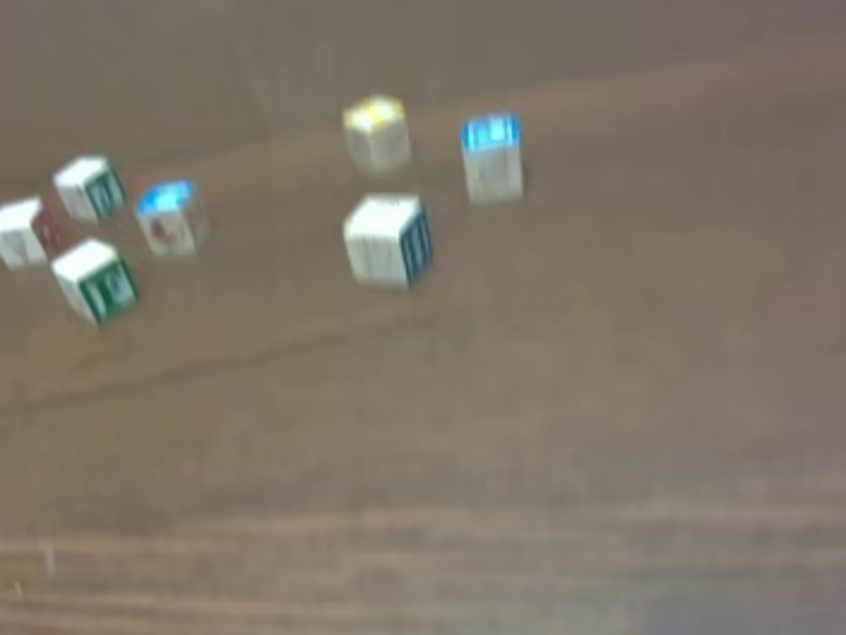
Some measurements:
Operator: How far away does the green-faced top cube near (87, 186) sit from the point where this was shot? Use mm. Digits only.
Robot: 514
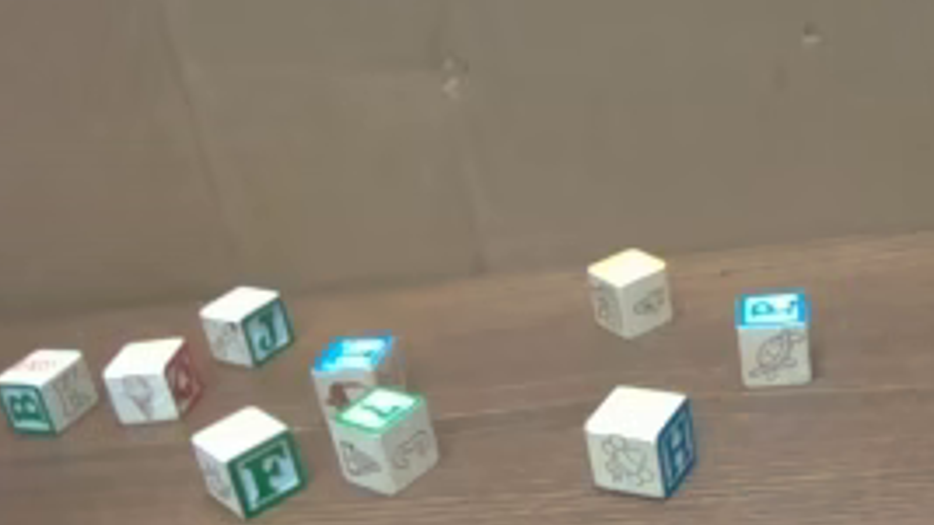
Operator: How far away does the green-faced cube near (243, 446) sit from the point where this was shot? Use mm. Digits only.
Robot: 456
